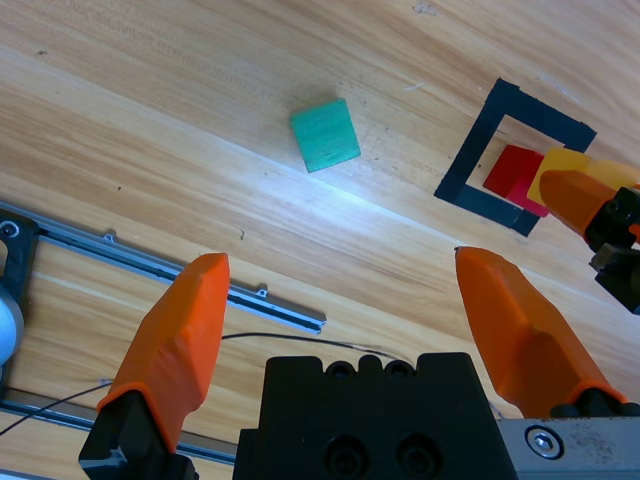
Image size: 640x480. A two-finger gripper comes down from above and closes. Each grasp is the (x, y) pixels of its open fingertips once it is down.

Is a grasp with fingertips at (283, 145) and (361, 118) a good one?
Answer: Yes

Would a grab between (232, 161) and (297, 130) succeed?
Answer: No

